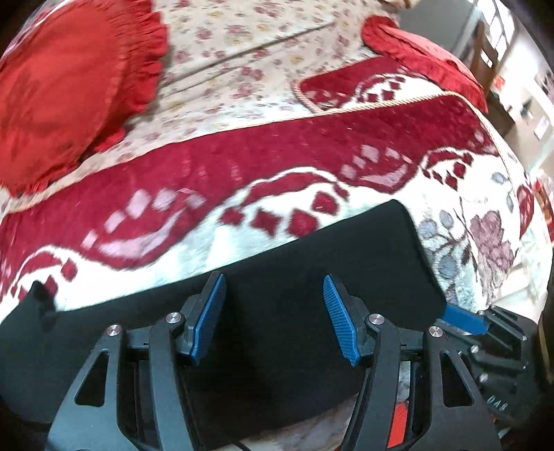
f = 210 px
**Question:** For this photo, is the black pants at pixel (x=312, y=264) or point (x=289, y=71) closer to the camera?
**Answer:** Looks like the black pants at pixel (x=312, y=264).

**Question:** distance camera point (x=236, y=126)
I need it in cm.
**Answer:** Maybe 27.5 centimetres.

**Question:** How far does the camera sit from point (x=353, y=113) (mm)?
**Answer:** Roughly 264 millimetres.

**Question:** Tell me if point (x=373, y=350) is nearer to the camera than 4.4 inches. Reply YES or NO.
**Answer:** YES

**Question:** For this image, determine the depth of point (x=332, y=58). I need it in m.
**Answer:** Around 0.374 metres.

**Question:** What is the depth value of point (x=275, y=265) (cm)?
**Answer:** Roughly 13.3 centimetres from the viewpoint.

